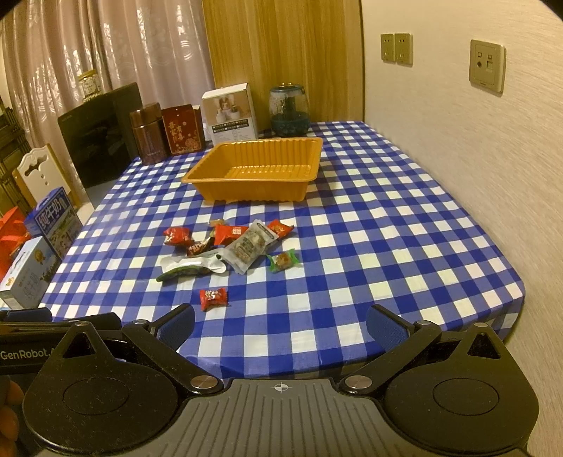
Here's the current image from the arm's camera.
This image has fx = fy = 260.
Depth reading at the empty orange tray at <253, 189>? I'd estimate 0.500 meters.
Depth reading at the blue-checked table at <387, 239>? I'd estimate 0.402 meters.
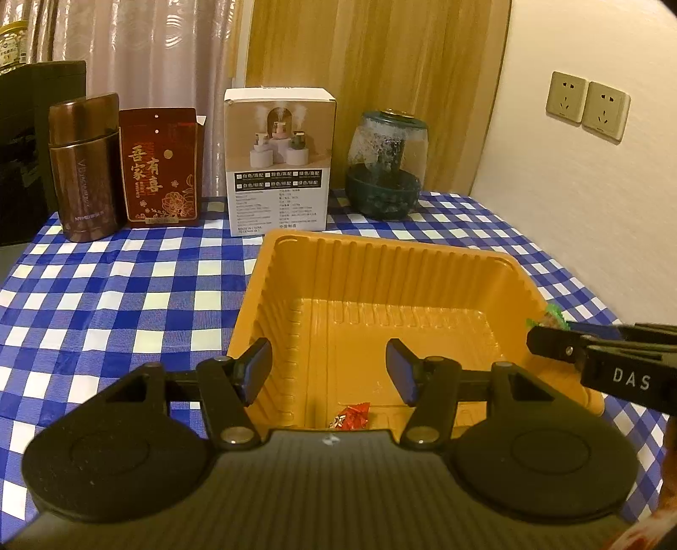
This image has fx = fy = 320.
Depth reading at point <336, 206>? I'd estimate 0.520 meters.
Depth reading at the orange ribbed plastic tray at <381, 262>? I'd estimate 0.313 meters.
